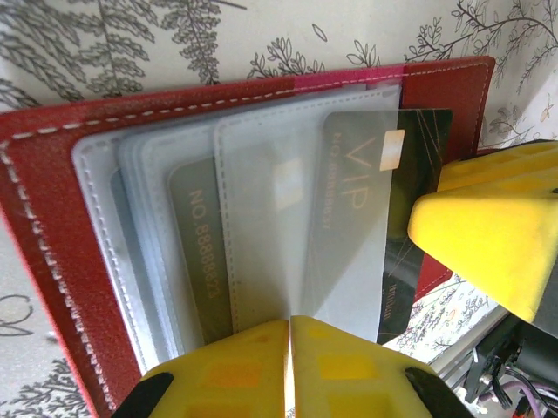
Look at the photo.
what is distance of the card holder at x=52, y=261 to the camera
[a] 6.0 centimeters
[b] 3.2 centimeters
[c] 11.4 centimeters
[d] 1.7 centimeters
[a] 6.0 centimeters
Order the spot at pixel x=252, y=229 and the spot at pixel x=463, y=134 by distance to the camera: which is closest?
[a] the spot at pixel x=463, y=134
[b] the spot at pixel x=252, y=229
[b] the spot at pixel x=252, y=229
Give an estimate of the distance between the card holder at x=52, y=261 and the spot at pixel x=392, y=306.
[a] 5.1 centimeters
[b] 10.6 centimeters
[b] 10.6 centimeters
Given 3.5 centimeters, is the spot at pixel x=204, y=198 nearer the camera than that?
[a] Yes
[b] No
[b] No
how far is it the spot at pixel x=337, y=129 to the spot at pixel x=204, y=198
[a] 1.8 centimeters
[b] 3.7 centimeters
[b] 3.7 centimeters
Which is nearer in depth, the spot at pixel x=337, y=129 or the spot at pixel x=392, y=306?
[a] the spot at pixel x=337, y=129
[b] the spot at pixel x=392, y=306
[a] the spot at pixel x=337, y=129
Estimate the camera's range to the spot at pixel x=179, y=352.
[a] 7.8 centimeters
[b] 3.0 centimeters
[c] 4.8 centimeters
[a] 7.8 centimeters
